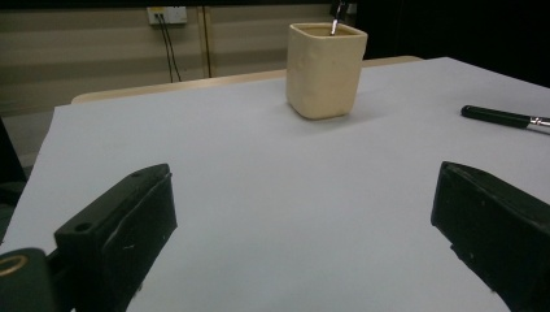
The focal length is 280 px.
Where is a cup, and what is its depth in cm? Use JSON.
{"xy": [324, 68], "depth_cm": 33.6}
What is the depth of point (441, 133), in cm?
36.9
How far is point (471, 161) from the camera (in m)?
0.317
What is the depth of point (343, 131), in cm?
36.2
